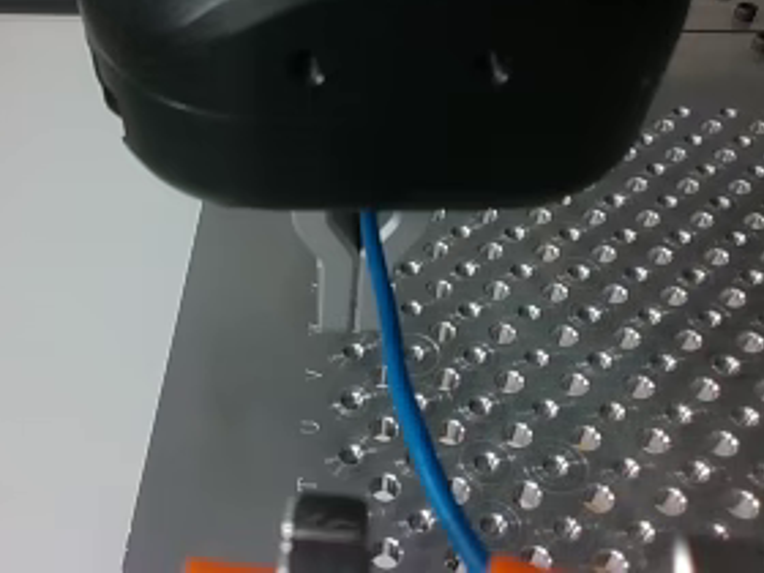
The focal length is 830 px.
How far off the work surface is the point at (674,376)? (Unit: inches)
0.0
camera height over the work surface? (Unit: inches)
8.7
